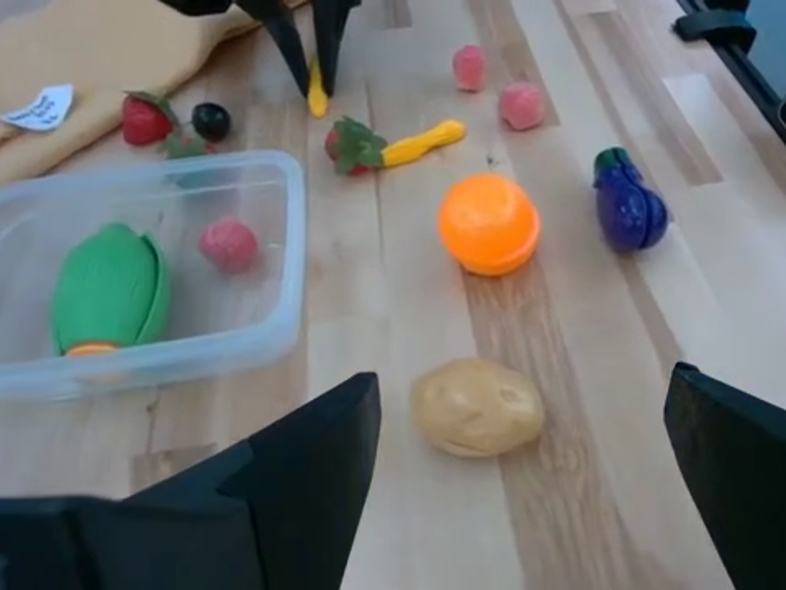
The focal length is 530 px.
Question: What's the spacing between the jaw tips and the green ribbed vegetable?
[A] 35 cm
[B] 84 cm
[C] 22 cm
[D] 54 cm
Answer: C

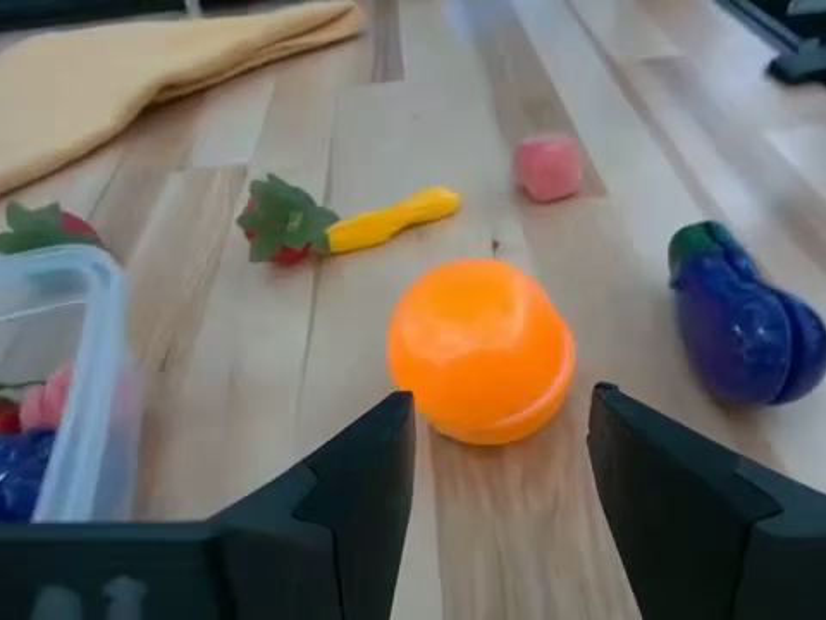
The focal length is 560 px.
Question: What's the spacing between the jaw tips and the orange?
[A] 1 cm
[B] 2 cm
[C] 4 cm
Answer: C

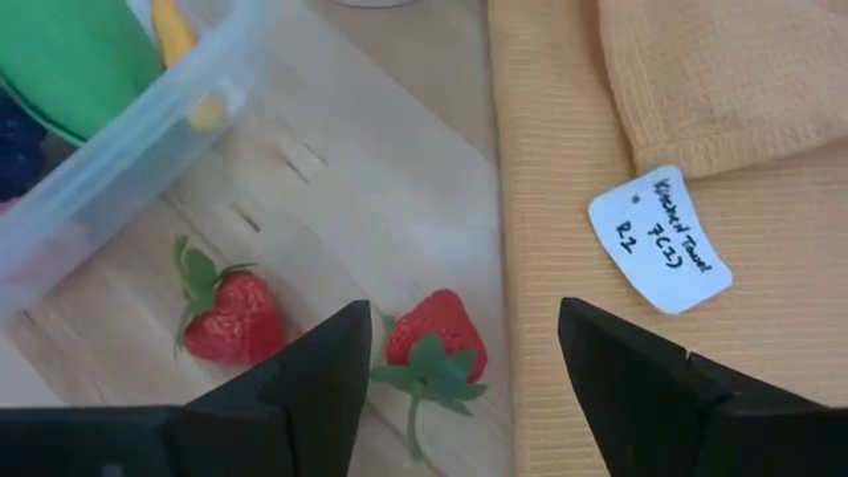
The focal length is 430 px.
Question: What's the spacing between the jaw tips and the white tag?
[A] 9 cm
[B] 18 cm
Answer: A

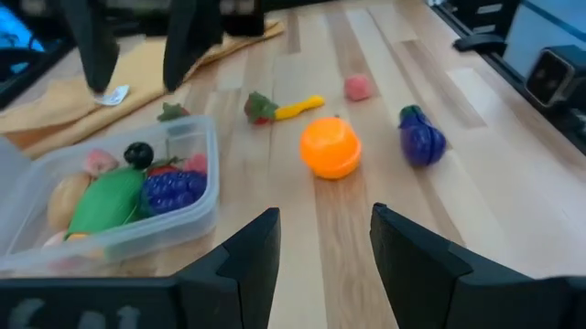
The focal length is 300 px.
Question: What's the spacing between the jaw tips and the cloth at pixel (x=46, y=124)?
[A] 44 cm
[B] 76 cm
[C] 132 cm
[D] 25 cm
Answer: A

